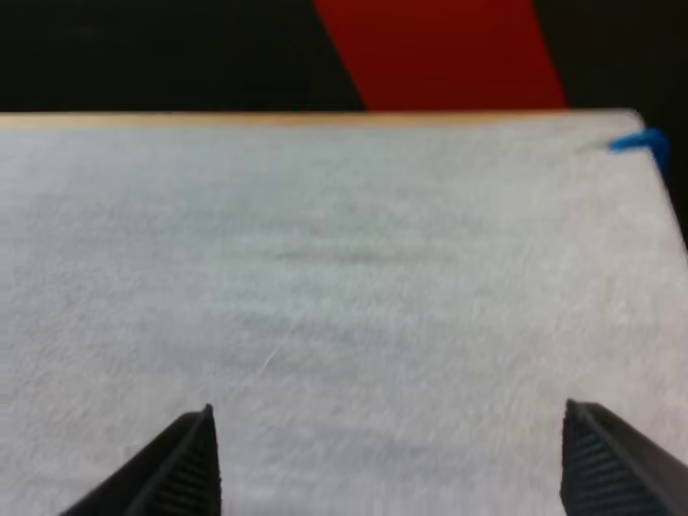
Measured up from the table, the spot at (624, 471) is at 25 cm.
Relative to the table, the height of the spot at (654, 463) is 25 cm.
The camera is 33 cm above the table.
